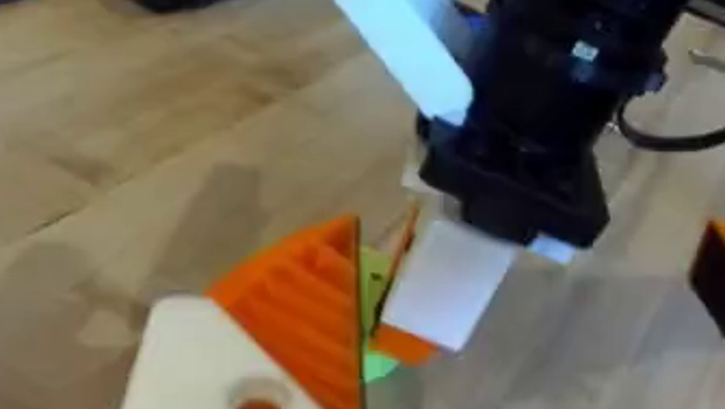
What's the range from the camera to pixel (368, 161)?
51.7 cm.

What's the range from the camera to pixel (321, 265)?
15.4 cm.

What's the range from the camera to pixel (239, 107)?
53.8 cm.

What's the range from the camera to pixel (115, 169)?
45.5 cm.

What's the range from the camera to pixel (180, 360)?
12.3 cm.

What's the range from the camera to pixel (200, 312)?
13.6 cm.

